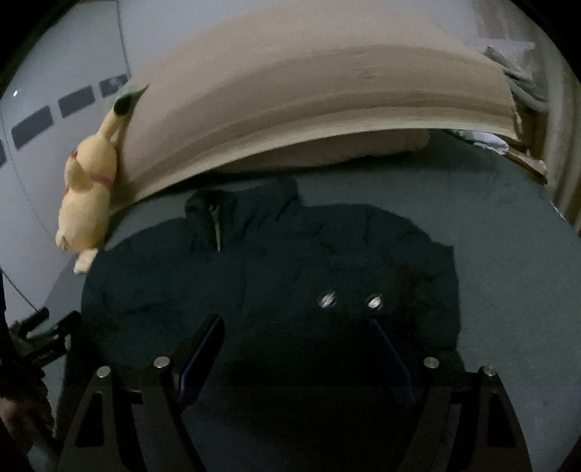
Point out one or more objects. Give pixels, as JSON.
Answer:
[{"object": "broad tan padded headboard", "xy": [309, 91]}, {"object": "grey fabric-covered bed", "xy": [508, 254]}]

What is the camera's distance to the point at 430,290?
16.6 centimetres

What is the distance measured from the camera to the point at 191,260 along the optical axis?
0.239 metres

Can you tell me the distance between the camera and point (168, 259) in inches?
9.66

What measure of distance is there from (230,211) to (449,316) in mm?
275

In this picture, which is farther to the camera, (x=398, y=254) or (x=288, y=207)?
(x=288, y=207)

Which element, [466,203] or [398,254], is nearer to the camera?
[398,254]

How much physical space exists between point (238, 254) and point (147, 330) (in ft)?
0.437

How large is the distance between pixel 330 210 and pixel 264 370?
0.189 meters

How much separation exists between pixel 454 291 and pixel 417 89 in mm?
251

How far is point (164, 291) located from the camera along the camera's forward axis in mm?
219

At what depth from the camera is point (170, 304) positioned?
0.684 ft

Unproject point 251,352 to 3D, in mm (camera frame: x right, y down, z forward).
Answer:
(-34, 81, 170)

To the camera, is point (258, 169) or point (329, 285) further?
point (258, 169)

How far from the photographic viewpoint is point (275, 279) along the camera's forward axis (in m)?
0.208

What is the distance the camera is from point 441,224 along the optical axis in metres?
0.263

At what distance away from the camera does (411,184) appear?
0.340 meters

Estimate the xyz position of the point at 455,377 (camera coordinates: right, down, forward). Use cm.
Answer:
(6.2, 4.7, 5.8)
